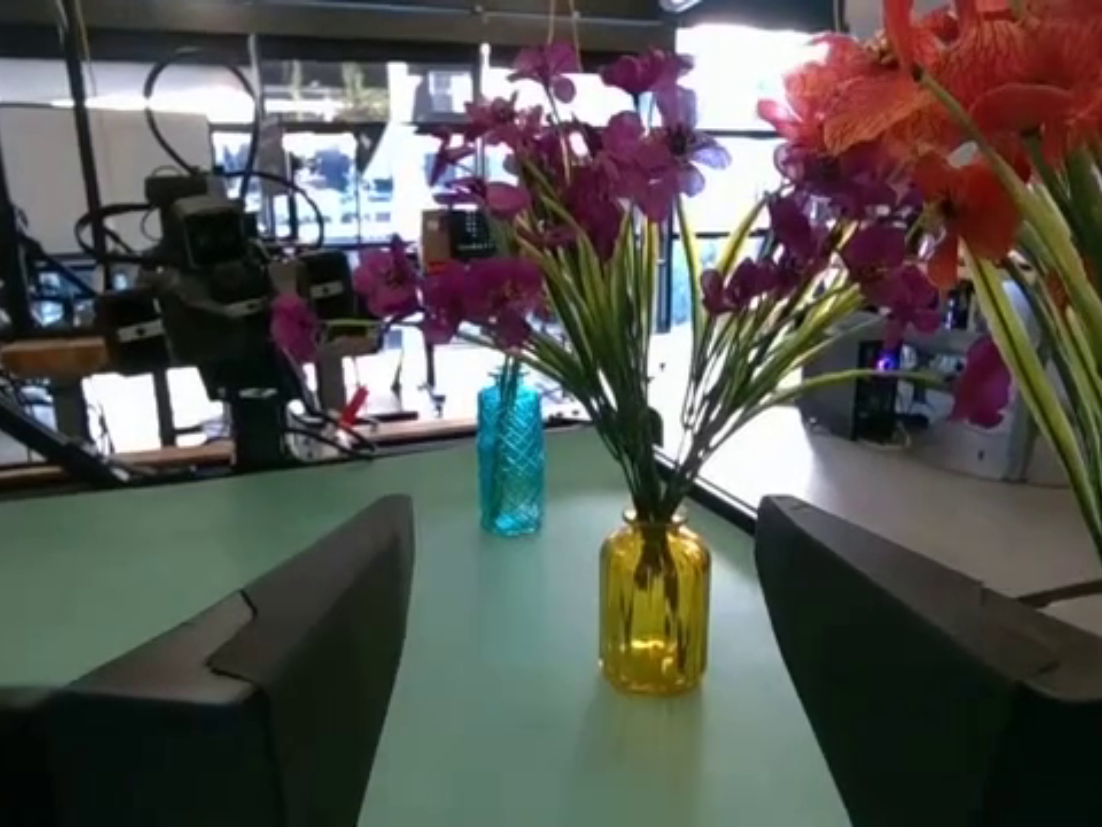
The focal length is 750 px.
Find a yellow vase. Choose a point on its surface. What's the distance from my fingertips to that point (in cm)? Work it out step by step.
Where the fingertips would meet: at (608, 536), depth ≈ 10.9 cm
Yellow vase: at (657, 554), depth ≈ 38.7 cm
Forward = object depth − fingertip depth = 38.7 − 10.9 = 27.8 cm
Right of the fingertips ≈ 5.3 cm
Down from the fingertips ≈ 5.7 cm
Total distance = √(forward² + right² + down²) = √(27.8² + 5.3² + 5.7²) = 28.9 cm
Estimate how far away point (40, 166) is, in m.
4.046
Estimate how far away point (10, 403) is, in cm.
65.4
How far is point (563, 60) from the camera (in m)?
0.297
